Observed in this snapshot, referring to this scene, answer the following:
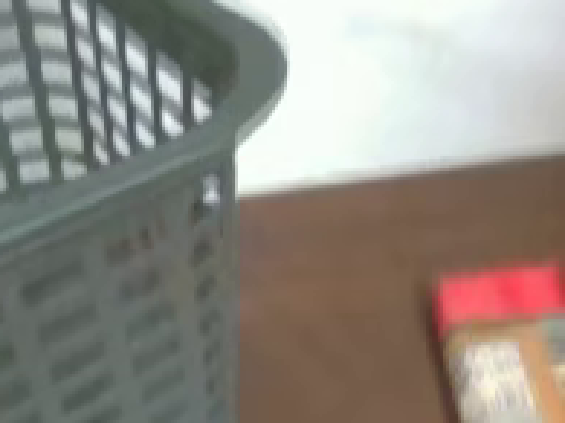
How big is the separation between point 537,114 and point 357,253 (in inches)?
7.33

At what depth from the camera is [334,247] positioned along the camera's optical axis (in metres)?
0.721

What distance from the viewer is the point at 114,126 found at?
1.828 ft

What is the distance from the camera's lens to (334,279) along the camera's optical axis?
694 mm

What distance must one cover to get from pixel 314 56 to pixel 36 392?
1.342 feet

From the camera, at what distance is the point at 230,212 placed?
0.399m

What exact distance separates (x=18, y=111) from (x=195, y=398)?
0.251 meters

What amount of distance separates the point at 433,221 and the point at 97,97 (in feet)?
0.966

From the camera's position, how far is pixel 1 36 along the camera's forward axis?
1.880 ft

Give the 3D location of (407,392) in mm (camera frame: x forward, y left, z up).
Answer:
(603, -78, -116)

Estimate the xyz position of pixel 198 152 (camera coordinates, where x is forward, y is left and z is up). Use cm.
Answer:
(33.9, 3.1, 2.1)

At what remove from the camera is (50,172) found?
0.628 metres

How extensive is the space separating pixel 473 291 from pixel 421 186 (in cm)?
15.8

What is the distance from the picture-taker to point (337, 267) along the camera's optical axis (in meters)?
0.702

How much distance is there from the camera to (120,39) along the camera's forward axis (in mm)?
498

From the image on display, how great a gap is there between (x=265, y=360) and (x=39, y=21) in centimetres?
26.3

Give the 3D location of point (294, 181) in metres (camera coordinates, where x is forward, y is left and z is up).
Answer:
(0.782, -0.007, 0.023)

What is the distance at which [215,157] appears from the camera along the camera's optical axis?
343mm
